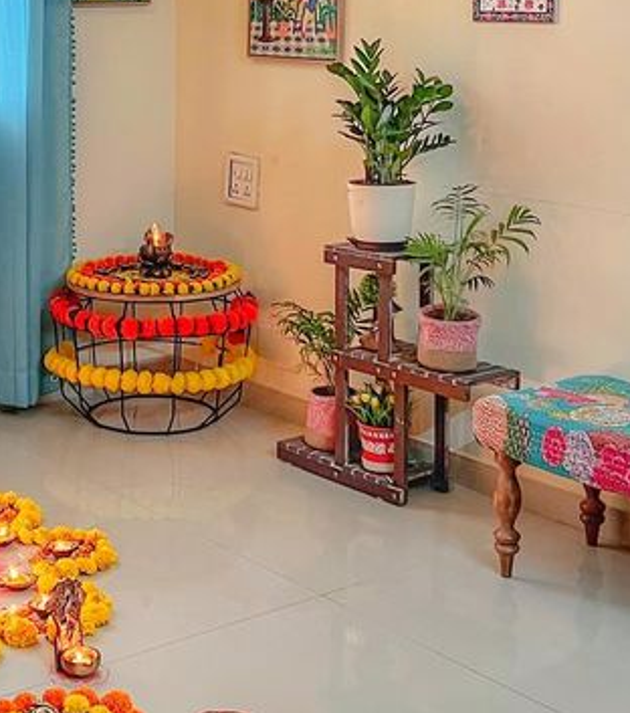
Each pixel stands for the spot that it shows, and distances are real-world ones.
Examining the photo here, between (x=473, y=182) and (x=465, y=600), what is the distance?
134 cm

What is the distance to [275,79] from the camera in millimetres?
5310

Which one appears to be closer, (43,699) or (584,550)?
(43,699)

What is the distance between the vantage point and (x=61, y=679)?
3.41 metres

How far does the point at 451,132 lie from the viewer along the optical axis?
4.68 m

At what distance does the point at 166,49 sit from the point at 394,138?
1.52 meters

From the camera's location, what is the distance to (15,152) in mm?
5190

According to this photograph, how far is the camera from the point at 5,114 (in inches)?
203

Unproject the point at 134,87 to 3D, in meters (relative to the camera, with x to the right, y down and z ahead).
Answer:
(-0.67, -1.00, 5.60)

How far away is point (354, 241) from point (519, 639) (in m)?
1.42

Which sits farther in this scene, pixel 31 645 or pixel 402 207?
pixel 402 207

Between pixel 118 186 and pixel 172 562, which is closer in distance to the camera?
pixel 172 562

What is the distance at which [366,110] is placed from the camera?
4.49 m

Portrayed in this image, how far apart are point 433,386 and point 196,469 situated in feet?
2.91

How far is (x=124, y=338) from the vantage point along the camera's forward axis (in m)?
5.10

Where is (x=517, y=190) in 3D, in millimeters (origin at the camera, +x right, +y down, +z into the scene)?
(593, -488, 4519)

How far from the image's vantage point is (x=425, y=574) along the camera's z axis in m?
4.11

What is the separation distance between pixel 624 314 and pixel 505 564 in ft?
2.53

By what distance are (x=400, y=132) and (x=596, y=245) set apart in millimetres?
652

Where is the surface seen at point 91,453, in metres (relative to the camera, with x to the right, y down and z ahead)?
(-0.74, 0.32, 5.02)

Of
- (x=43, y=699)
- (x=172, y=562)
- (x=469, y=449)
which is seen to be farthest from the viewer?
(x=469, y=449)

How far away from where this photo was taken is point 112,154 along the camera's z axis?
5.58 meters

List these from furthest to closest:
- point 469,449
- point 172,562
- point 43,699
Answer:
point 469,449 > point 172,562 > point 43,699
